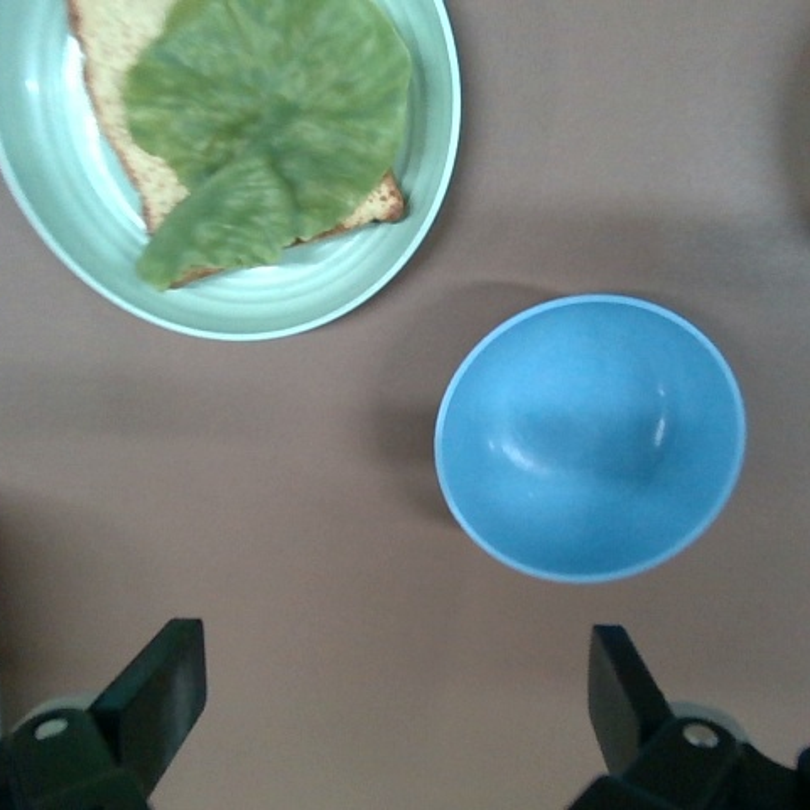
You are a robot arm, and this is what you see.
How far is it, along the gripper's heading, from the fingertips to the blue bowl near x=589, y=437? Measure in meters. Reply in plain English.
Along the gripper's pointing direction, the blue bowl near x=589, y=437 lies ahead of the fingertips by 0.173 meters.
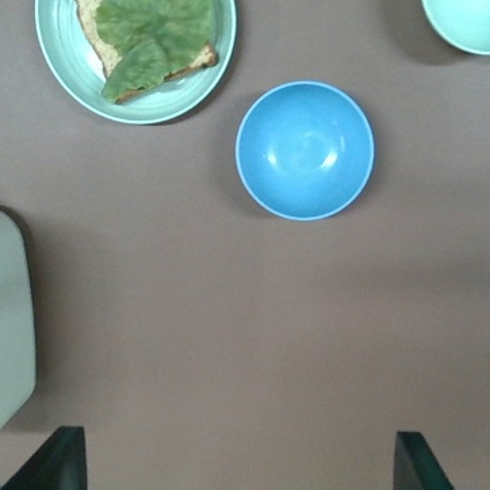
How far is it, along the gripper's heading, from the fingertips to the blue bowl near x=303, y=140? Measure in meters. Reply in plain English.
Along the gripper's pointing direction, the blue bowl near x=303, y=140 lies ahead of the fingertips by 0.406 meters.
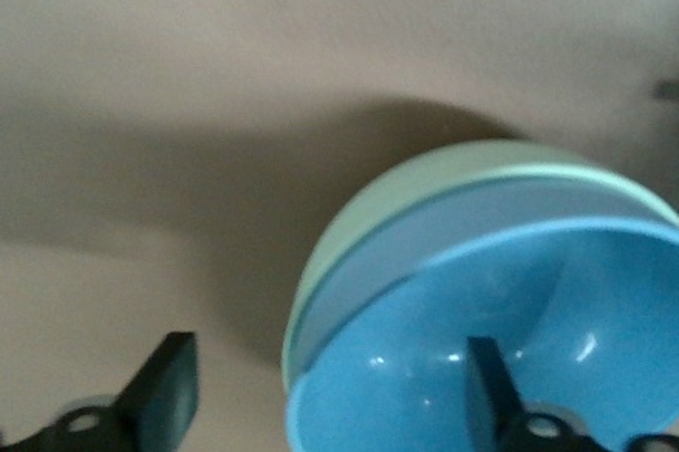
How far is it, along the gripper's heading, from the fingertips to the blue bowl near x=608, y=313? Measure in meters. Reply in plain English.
Along the gripper's pointing direction, the blue bowl near x=608, y=313 lies ahead of the fingertips by 0.052 meters.
